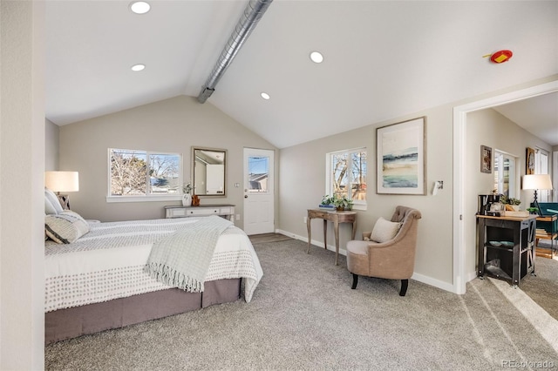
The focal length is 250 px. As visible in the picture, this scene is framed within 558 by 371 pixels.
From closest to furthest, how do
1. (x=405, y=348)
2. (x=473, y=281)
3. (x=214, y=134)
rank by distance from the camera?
(x=405, y=348) → (x=473, y=281) → (x=214, y=134)

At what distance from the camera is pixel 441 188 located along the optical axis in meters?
2.82

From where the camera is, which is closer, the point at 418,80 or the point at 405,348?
the point at 405,348

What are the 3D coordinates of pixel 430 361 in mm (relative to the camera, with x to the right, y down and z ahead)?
(972, 1134, 1614)

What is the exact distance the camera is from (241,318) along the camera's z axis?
7.04 ft

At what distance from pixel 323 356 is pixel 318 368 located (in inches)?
4.8

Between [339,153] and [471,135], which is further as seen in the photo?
[339,153]

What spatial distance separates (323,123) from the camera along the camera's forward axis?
4176 millimetres

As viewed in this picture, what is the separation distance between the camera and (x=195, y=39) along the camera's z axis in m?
2.77

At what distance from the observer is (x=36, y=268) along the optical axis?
1003mm

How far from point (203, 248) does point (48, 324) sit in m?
1.13

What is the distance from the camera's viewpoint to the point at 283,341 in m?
1.83

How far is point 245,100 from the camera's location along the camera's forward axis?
448cm

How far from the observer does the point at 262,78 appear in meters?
3.63

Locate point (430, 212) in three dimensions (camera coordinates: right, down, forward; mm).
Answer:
(1761, 320, 2926)

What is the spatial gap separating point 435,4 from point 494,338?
253cm

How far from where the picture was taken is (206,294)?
2316 mm

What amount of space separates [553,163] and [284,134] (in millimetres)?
6271

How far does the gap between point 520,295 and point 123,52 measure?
477cm

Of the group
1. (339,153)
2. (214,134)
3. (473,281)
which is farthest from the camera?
(214,134)

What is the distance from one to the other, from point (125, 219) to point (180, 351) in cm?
343

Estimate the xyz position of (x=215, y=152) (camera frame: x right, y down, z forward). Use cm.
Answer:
(-132, -68, 526)

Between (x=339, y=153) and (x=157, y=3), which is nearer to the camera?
(x=157, y=3)
